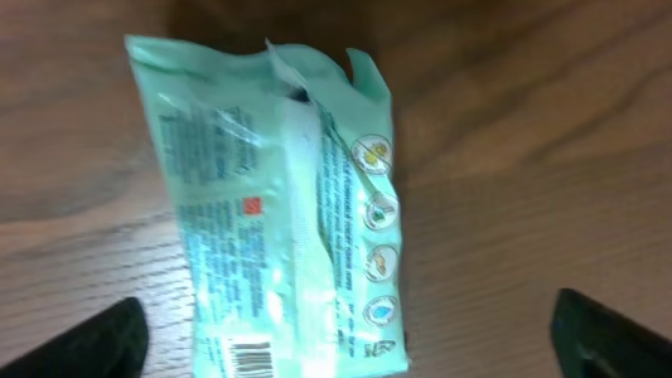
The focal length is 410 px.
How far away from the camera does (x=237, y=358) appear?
5.08 inches

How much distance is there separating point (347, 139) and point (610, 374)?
7.9 centimetres

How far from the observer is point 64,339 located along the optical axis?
0.242ft

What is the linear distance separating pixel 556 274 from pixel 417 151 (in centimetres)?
8.1

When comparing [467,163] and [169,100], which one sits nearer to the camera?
[169,100]

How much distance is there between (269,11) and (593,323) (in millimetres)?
120

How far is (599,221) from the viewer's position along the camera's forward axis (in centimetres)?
16.2

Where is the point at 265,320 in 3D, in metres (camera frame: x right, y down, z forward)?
(-0.022, 0.040, 0.127)

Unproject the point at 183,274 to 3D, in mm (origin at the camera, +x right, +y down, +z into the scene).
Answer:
(-57, 32, 153)

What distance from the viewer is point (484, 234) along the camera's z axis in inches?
6.27

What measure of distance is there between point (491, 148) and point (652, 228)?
0.08 metres

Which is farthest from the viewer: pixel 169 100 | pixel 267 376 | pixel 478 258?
pixel 478 258

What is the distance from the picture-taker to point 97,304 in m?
0.15

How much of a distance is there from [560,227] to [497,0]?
9.0 centimetres

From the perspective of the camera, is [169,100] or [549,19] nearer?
[169,100]

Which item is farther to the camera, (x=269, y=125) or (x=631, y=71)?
(x=631, y=71)

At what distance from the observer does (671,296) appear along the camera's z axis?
0.18m

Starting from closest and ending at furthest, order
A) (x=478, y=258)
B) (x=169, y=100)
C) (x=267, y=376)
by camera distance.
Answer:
(x=169, y=100)
(x=267, y=376)
(x=478, y=258)

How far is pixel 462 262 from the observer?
16.2cm

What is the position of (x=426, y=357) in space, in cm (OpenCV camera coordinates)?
(3.9, 7.1, 17.4)

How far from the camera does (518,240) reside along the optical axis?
0.529ft

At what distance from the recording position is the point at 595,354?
7.6cm
